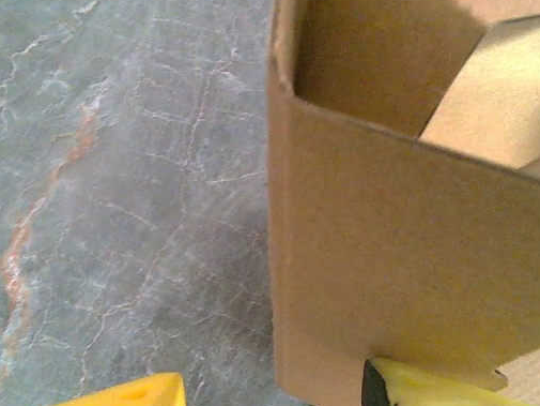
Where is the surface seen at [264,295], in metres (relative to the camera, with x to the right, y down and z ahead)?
(-0.002, 0.039, 0.178)

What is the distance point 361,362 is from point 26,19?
198mm

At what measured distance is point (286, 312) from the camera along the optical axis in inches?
3.48

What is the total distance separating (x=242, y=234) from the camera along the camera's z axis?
7.19 inches

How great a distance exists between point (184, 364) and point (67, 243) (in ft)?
0.220

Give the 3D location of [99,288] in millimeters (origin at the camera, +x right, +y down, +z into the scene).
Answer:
(-68, 34, 165)

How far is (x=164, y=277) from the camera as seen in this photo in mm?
171

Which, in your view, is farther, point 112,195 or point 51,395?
point 112,195

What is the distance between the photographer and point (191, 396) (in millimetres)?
161

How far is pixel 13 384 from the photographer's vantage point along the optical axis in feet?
0.491

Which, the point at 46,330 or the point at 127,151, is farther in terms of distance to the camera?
the point at 127,151

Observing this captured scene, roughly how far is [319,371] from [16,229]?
130mm

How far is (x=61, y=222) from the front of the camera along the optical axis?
6.63 inches

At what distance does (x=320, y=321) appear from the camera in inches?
3.38

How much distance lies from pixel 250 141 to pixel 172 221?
0.051m

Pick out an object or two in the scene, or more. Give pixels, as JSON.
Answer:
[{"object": "paper box", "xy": [412, 235]}]

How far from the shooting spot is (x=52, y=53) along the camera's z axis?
18.7 cm

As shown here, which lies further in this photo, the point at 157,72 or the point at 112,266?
the point at 157,72
